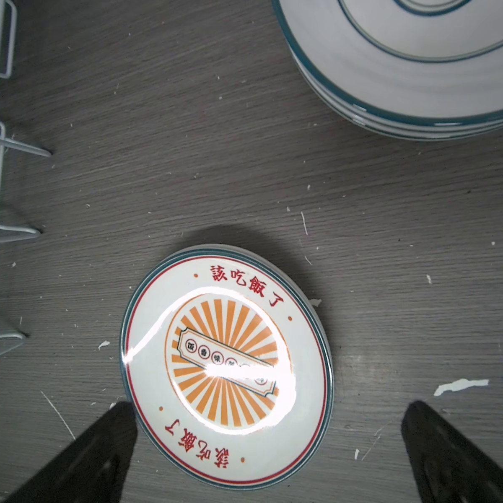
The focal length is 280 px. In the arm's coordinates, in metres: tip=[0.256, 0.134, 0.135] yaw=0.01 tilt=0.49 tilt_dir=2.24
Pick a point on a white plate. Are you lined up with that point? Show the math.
White plate: at (224, 348)
Where the gripper would land: (322, 323)
Error right in the image ≈ -0.076 m
Error up in the image ≈ -0.027 m
Image right, in the arm's axes = (cos(yaw), sin(yaw)) = (cos(0.01), sin(0.01)) = (1.000, 0.010)
Image up, in the arm's axes = (-sin(yaw), cos(yaw)) = (-0.010, 1.000)
Move = error right · image right + error up · image up = -0.076 · (1.000, 0.010) + (-0.027) · (-0.010, 1.000) = (-0.076, -0.028) m
Target = tip + move = (0.256, 0.134) + (-0.076, -0.028) = (0.180, 0.106) m
Distance to move = √((-0.076)² + (-0.028)²) = 0.081 m
Lined up (within 0.02 m)? 0.081 ≥ 0.02, so no
